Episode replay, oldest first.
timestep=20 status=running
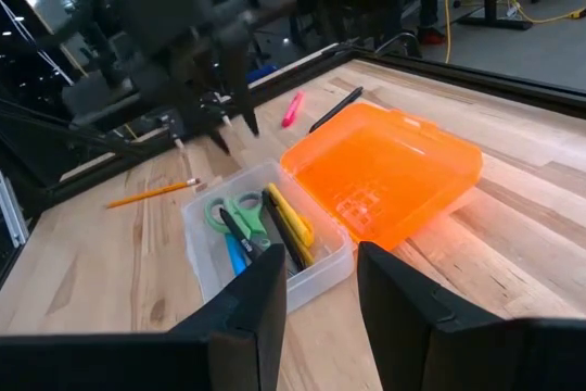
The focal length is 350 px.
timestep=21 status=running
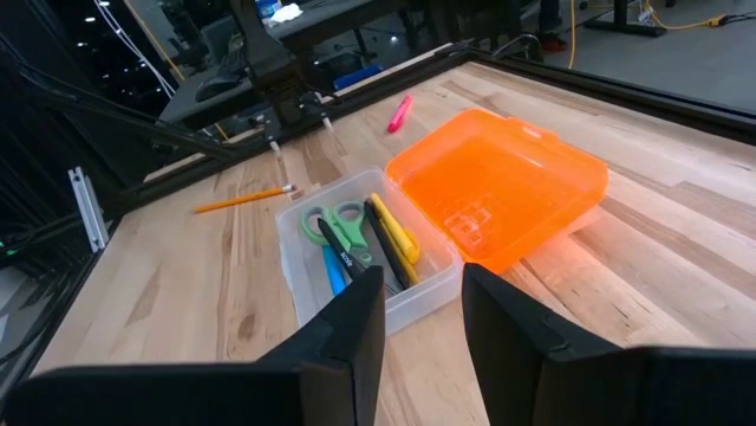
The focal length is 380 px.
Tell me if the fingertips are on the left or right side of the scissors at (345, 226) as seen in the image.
Right.
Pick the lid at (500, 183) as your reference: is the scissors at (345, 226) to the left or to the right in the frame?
Left.
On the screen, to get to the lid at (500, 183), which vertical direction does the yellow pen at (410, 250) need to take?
Up.
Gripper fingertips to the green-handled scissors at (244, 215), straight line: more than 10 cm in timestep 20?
Yes.
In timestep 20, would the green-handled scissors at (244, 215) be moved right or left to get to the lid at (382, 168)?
Right.
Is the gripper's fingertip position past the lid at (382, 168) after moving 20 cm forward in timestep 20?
No.
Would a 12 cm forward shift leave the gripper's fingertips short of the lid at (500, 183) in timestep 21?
Yes.
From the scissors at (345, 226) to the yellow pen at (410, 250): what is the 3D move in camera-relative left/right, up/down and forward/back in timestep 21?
6.4 cm to the right, 1.9 cm down, 5.3 cm back.
